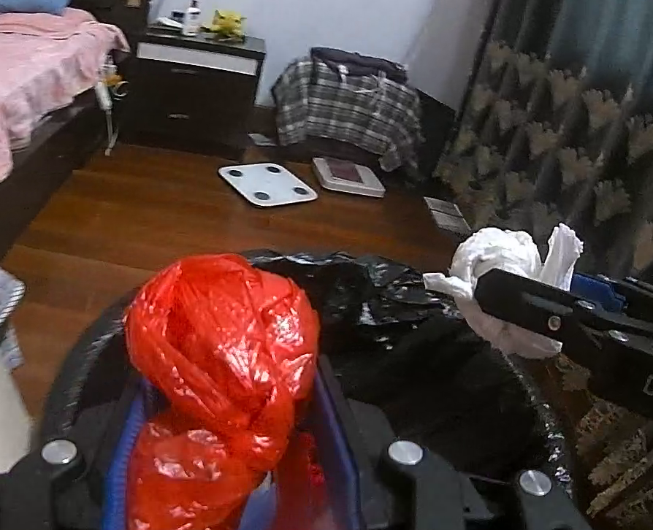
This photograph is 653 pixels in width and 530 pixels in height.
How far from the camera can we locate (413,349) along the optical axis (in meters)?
0.364

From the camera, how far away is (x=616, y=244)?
1.043 m

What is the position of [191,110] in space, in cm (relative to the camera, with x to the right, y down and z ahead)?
(-50.5, -60.3, 161.6)

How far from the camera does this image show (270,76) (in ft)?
6.328

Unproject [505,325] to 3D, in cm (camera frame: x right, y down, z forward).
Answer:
(7.3, 2.4, 17.0)

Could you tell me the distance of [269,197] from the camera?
156.4 centimetres

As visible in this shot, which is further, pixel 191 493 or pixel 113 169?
pixel 113 169

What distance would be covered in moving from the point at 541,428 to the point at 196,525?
0.271 m

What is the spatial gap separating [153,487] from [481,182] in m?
1.812

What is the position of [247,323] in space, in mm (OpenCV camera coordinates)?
(-19, 14, 108)

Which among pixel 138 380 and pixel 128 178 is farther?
pixel 128 178

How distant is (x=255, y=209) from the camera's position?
1.502 m

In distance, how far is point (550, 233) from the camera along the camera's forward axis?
1.304 meters

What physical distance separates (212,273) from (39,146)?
1172mm

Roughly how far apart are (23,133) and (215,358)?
1146mm

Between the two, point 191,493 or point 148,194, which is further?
point 148,194

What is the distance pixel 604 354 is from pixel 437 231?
5.636 ft

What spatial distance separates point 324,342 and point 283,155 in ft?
5.350

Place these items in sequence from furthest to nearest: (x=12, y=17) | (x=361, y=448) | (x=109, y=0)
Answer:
1. (x=109, y=0)
2. (x=12, y=17)
3. (x=361, y=448)

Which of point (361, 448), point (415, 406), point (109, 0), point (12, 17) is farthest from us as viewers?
point (109, 0)

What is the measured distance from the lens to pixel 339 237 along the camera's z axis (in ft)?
4.940

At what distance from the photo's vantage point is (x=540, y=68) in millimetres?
1375

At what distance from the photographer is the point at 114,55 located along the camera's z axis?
1.496 metres
